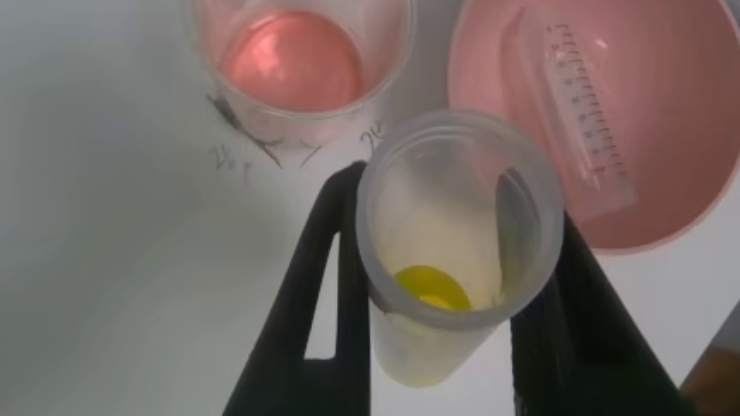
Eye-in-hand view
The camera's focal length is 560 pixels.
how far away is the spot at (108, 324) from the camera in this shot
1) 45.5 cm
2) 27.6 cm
2)
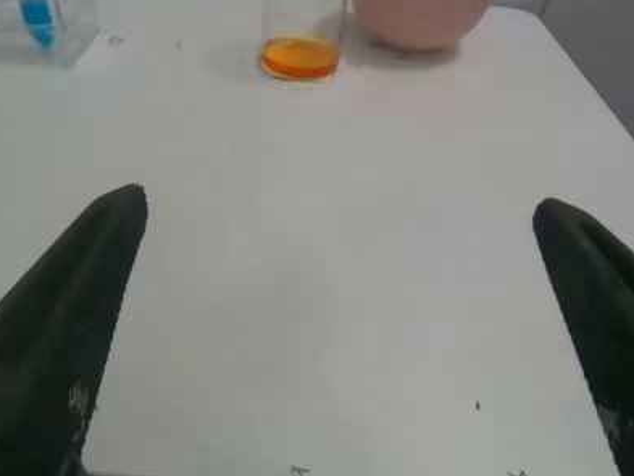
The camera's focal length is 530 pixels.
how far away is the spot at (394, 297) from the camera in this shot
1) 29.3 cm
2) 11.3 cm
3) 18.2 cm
1)
